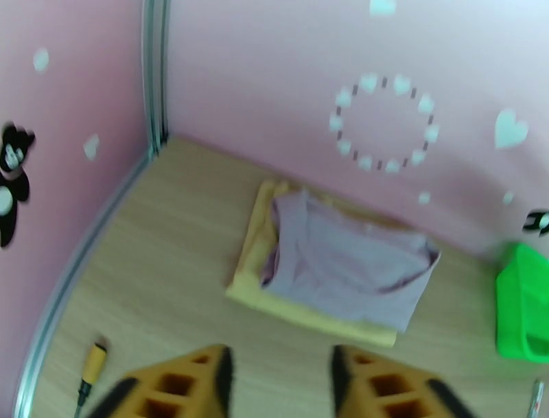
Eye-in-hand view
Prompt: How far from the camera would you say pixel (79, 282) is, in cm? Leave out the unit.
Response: 31.6

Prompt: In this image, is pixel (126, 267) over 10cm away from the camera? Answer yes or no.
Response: Yes.

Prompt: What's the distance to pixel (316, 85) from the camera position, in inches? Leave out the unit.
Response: 14.8

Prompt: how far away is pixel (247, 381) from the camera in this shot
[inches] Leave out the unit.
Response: 12.2

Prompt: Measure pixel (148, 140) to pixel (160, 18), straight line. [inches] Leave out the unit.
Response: 9.6

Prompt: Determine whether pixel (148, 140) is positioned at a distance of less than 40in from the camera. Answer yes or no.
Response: Yes.

